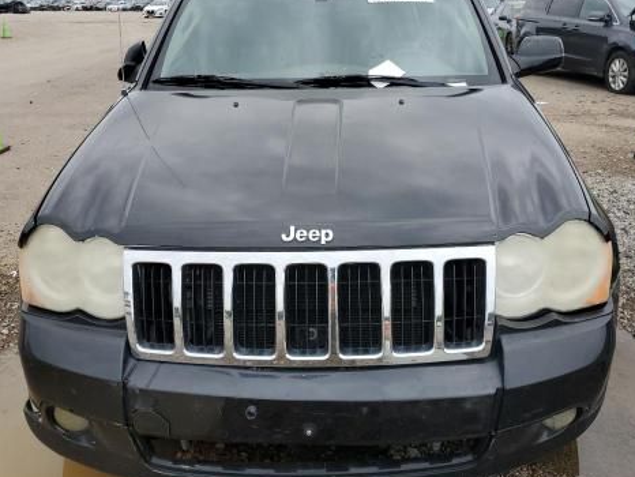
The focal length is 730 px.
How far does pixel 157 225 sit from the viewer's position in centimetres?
219

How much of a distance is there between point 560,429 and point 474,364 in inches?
15.0

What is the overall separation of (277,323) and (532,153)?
1091mm

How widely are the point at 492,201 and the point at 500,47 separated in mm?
1470

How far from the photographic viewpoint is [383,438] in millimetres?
2050

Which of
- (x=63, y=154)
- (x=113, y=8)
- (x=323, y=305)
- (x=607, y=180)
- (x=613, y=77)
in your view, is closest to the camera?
(x=323, y=305)

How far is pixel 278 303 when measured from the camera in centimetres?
207

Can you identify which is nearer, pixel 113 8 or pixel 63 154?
pixel 63 154

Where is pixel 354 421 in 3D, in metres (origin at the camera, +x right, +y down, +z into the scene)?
(0.10, 0.50, 2.03)

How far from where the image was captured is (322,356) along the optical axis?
6.89 ft

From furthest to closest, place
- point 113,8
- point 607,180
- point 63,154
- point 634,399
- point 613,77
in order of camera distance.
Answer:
point 113,8 > point 613,77 > point 63,154 > point 607,180 > point 634,399

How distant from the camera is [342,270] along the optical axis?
2080mm

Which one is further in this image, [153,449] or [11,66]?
[11,66]

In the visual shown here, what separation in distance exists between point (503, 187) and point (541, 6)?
13.7 m

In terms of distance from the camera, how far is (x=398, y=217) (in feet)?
7.02

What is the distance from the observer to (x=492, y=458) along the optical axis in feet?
7.00

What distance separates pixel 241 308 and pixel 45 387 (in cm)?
65

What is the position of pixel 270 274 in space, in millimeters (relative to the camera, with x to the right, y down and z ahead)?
(-133, 102, 2092)

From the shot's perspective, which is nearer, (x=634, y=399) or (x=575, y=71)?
(x=634, y=399)

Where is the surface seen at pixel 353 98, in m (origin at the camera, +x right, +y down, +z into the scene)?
(0.15, -0.57, 2.95)

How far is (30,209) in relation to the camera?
604cm

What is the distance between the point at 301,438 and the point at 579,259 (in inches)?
39.2

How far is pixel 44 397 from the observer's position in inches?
88.4
